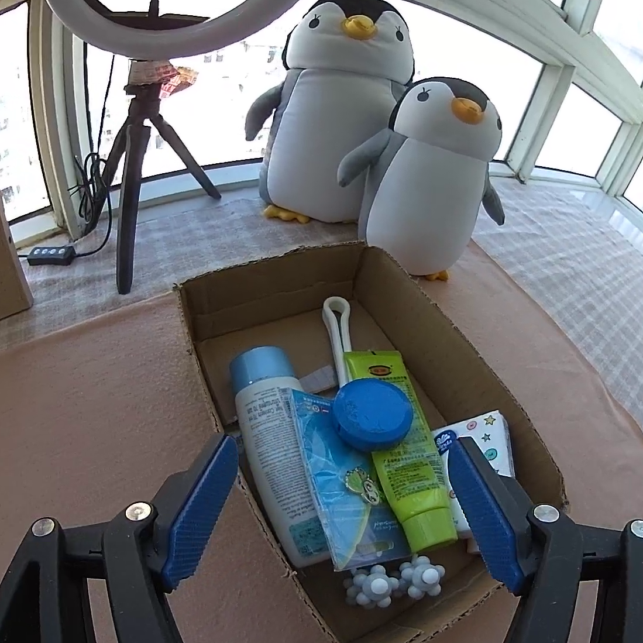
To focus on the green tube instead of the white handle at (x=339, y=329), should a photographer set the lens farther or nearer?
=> nearer
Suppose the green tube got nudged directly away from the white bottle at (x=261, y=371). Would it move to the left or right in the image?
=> right
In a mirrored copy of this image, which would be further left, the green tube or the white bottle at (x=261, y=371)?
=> the green tube
